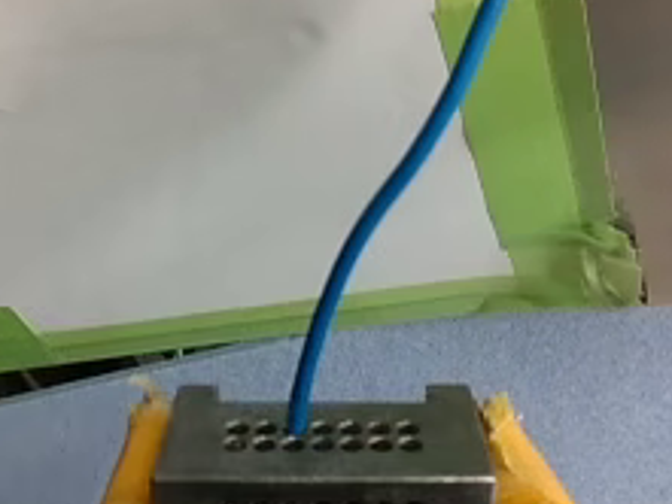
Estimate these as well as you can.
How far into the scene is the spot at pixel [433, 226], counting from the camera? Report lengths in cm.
36.2 centimetres.

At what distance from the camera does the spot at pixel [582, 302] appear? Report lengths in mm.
380 millimetres.

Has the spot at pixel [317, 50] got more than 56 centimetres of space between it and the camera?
No.

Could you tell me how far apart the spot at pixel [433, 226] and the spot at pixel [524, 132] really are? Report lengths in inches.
2.3 inches.

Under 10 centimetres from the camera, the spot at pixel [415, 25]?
No.

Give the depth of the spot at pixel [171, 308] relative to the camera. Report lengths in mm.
427 millimetres.

